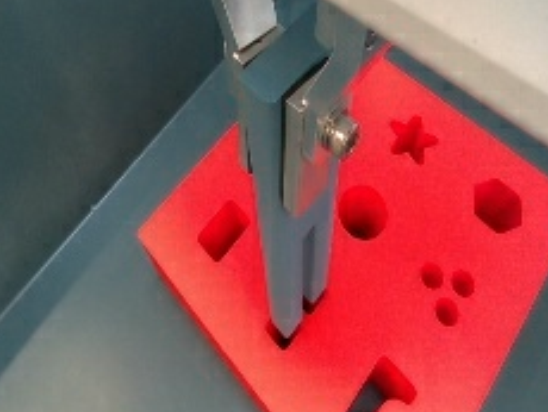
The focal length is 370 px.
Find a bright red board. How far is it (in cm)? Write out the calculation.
Position in the image: (377, 306)
Edges: (261, 404), (471, 124)
Size in pixels = sqrt((471 - 261)**2 + (404 - 124)**2) = 350 px
Physical size ~ 22.7 cm
Distance = focal length * physical size / size in pixels = 370 * 22.7 / 350 = 24.0 cm
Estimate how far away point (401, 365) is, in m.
0.228
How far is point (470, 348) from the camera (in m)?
0.228
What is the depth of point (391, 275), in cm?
24.9
